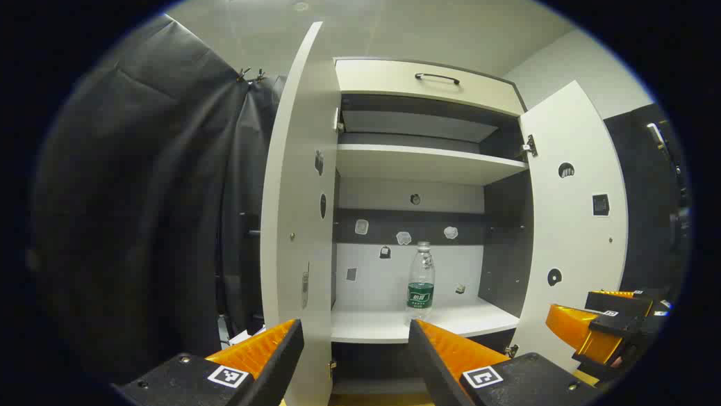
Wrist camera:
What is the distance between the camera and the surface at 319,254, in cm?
Roughly 29.8 cm.
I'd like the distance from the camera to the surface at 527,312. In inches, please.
The depth is 13.8 in.
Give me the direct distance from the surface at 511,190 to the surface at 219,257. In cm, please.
They're about 95.0 cm apart.
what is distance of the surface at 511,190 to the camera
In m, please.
The surface at 511,190 sits about 0.531 m away.
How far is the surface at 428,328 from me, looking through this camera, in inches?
That's 4.6 in.
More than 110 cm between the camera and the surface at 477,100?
no
